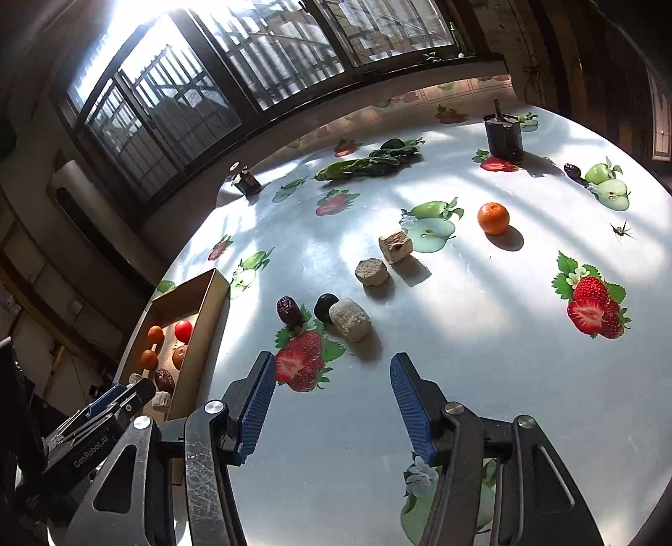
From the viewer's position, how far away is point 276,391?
0.711ft

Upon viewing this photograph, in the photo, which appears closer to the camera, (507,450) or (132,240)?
(507,450)

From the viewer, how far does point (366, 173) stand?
16.10 inches

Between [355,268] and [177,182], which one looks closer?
[355,268]

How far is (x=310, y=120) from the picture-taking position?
1.077 meters

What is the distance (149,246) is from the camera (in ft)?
5.541

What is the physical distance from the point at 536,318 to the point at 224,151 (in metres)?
1.558

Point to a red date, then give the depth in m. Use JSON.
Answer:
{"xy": [288, 310], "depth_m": 0.251}

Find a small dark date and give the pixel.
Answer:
(572, 171)

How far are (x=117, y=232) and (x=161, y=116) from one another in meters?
0.909

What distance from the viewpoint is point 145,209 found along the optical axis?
1649mm

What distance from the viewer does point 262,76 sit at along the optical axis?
1.005 metres

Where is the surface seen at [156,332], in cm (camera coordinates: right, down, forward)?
(-30.1, 7.2, 36.3)

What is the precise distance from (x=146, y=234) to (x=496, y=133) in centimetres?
228.8

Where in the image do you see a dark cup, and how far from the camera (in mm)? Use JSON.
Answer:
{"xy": [503, 137], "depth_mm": 256}

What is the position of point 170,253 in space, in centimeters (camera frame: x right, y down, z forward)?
(-136.3, -30.6, 185.5)

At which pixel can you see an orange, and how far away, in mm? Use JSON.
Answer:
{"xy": [492, 218], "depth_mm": 201}

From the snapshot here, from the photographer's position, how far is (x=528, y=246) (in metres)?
0.186

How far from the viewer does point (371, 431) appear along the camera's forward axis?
15.9cm

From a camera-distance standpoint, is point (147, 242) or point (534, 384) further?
point (147, 242)

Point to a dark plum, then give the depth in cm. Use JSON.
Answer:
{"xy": [326, 306], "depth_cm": 22.9}

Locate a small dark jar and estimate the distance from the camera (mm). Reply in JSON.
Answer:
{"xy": [248, 183], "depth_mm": 644}

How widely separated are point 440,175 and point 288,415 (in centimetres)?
35.1
